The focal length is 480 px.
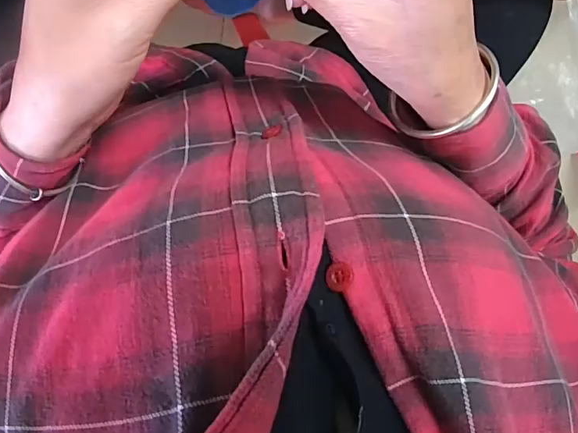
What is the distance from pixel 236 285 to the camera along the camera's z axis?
0.537 feet

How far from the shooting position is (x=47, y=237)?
0.680 ft

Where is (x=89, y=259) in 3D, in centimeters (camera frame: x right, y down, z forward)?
(-7.6, 1.9, 17.6)

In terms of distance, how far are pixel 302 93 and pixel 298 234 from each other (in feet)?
0.464

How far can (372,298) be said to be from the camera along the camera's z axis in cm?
17.9

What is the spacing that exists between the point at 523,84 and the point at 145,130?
66.9 centimetres

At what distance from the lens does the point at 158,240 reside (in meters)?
0.172

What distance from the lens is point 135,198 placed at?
203mm

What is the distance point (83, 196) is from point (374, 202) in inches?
5.69

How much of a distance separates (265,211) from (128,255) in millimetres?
53

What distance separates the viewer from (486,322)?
0.176 m

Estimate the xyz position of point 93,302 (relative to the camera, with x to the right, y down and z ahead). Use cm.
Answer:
(-6.8, 3.2, 16.1)

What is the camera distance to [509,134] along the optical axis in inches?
9.46

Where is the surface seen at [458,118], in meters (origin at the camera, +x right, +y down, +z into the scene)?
(0.081, -0.044, 0.216)

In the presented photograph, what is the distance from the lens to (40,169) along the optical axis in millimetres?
201

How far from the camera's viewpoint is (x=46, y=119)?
0.179 m
